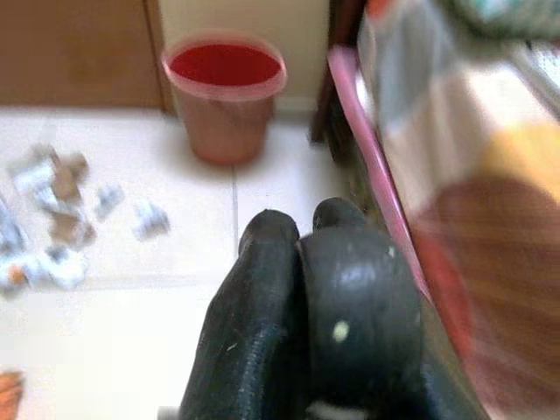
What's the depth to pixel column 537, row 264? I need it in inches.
Somewhere near 15 in.

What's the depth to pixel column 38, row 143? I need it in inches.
Somewhere near 40 in.

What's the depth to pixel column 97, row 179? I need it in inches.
Somewhere near 38 in.

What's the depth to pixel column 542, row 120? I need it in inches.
Somewhere near 16 in.

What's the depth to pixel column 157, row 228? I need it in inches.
Somewhere near 36 in.

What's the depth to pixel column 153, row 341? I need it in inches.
Somewhere near 29 in.

